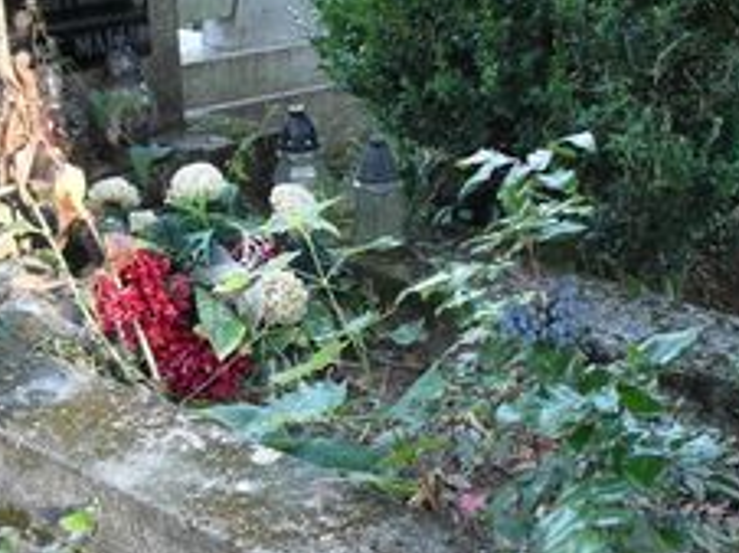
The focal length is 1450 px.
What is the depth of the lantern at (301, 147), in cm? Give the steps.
Opposite edges: (298, 102), (298, 185)
Actual size ≈ 17.1 cm
Size in the image = 185 - 102 = 83 px
Depth = focal length · actual size / size in the image = 1450 · 17.1 / 83 = 298.7 cm
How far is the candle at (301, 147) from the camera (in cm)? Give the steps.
Opposite edges: (299, 103), (299, 185)
Actual size ≈ 17.0 cm
Size in the image = 185 - 103 = 82 px
Depth = focal length · actual size / size in the image = 1450 · 17.0 / 82 = 300.6 cm
